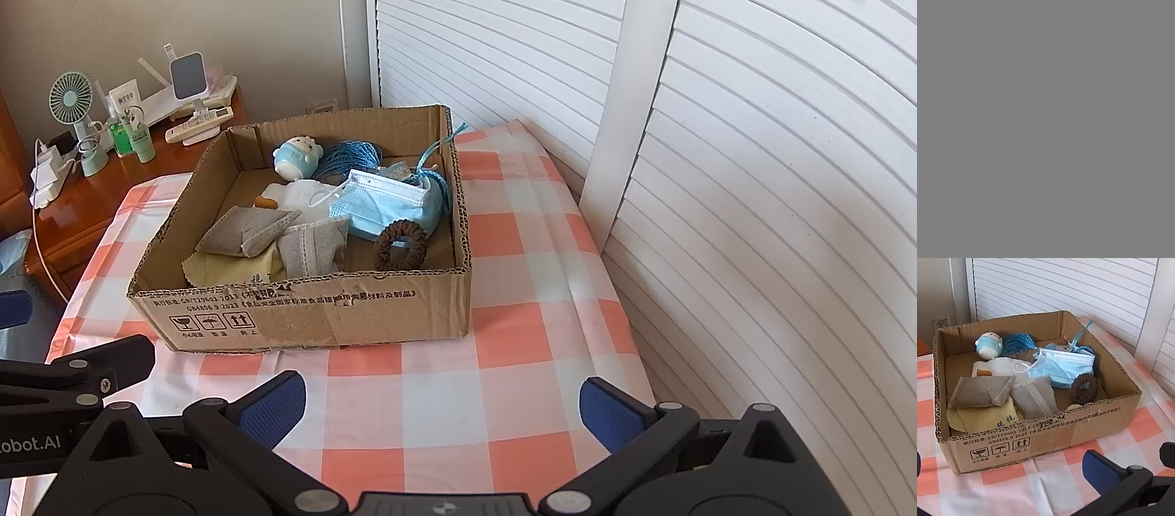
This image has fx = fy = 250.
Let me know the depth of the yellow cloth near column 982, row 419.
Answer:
Approx. 12.6 inches
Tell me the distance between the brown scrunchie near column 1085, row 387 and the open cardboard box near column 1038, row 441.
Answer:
Approx. 4.6 inches
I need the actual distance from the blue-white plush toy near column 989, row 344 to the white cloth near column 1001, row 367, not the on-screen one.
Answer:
Approx. 1.8 inches
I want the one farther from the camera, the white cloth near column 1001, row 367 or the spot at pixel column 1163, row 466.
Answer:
The white cloth near column 1001, row 367
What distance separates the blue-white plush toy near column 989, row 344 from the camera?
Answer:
Approx. 16.0 inches
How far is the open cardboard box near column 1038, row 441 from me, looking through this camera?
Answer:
Approx. 11.3 inches
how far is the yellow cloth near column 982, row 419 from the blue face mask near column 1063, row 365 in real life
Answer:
Approx. 5.8 inches
